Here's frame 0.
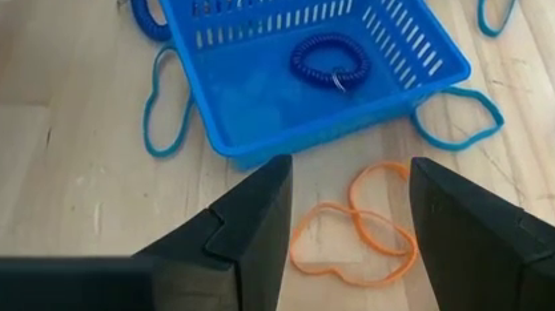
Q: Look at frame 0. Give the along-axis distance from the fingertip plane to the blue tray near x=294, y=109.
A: 0.162 m.
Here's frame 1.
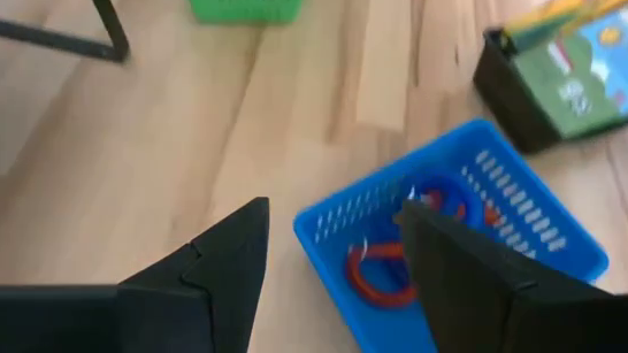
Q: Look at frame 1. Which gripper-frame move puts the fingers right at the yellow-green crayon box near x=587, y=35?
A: Right: 0.195 m, then up: 0.038 m, then forward: 0.189 m.
